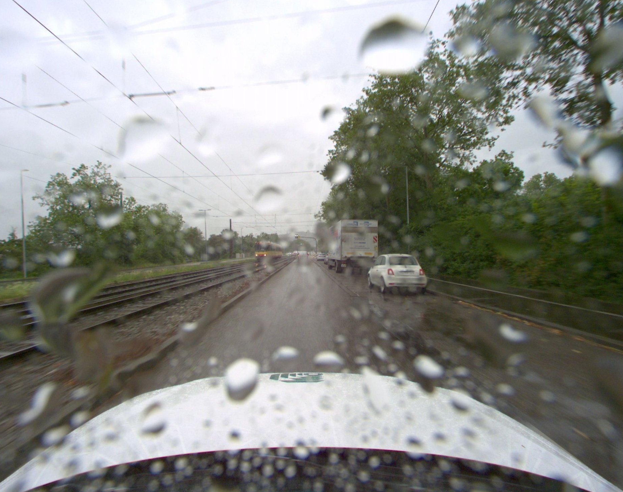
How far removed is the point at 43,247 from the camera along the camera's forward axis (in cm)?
3364

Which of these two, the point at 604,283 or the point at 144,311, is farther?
the point at 604,283

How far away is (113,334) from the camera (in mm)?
5773

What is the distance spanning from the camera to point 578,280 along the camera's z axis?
1022cm

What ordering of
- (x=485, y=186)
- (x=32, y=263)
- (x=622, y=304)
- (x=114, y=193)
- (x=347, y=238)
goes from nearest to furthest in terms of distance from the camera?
1. (x=622, y=304)
2. (x=347, y=238)
3. (x=485, y=186)
4. (x=32, y=263)
5. (x=114, y=193)

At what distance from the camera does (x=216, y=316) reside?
747cm

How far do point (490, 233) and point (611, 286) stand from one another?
6.79 meters

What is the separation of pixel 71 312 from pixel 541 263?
14847 millimetres

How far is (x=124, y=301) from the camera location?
945 centimetres

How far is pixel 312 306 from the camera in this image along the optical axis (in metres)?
9.18

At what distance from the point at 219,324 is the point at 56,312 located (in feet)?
14.5

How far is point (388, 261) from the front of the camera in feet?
41.5

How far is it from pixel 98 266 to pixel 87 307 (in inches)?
1497

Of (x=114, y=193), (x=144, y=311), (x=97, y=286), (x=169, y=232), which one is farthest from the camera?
(x=169, y=232)

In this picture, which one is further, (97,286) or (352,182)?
(352,182)

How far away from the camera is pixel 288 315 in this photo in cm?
775

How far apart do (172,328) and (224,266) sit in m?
32.9

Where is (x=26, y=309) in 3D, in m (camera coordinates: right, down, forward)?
(-8.48, 1.85, 9.13)

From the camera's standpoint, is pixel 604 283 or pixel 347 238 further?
pixel 347 238

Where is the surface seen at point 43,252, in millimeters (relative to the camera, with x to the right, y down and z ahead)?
(-28454, 723, 32650)

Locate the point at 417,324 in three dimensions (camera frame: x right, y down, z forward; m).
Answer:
(3.74, 2.78, 11.85)

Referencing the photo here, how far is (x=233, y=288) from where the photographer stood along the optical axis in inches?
501

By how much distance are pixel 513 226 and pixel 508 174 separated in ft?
35.3
